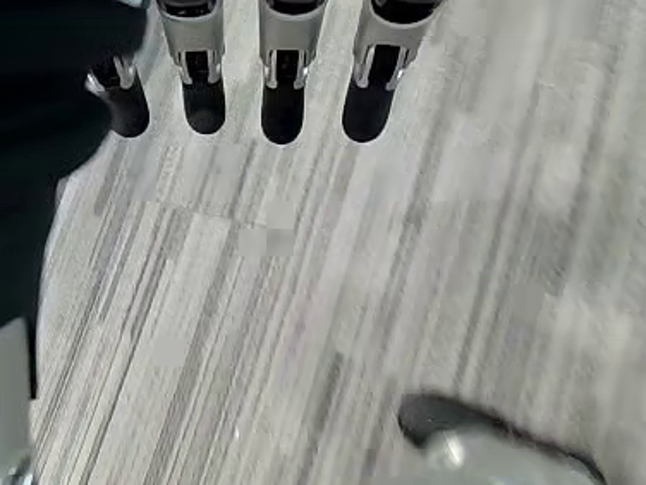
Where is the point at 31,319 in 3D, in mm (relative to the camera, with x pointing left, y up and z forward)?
(46, -12, 81)

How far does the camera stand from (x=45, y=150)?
0.07m

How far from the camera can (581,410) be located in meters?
0.58

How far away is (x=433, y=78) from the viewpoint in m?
0.73

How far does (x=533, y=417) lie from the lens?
0.59m

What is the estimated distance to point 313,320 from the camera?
0.72 m

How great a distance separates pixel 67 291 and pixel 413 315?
2.107ft

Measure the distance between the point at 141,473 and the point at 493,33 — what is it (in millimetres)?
770

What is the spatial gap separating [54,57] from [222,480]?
2.440ft

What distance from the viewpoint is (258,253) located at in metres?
0.78

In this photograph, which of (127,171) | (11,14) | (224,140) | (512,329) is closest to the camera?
(11,14)

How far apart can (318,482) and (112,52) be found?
26.35 inches

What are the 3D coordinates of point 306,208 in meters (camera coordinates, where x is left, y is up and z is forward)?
(0.023, 0.047, 0.767)

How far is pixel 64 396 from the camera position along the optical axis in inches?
35.03

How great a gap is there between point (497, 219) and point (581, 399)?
0.20 metres

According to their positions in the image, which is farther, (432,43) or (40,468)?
(40,468)

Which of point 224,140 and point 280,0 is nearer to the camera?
point 280,0

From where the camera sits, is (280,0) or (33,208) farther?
(280,0)

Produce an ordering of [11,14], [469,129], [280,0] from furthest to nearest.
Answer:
[469,129] → [280,0] → [11,14]

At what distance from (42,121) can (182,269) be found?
79.5 centimetres

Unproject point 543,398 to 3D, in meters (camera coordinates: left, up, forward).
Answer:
(-0.221, -0.159, 0.592)

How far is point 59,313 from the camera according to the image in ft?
3.10

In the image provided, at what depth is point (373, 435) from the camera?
25.59 inches
